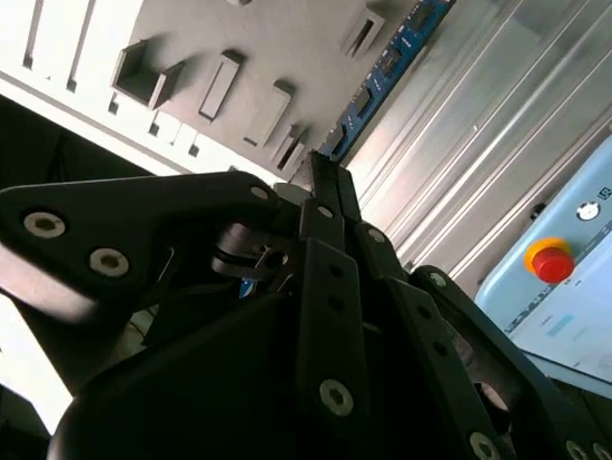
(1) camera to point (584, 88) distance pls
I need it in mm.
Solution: around 342 mm
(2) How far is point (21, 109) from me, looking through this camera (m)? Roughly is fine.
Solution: around 1.23 m
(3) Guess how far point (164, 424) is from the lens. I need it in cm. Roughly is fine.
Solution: around 6 cm
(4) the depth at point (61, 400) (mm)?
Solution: around 66 mm
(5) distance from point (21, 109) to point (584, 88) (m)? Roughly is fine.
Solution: around 1.39 m
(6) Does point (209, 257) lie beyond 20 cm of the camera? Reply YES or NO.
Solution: NO
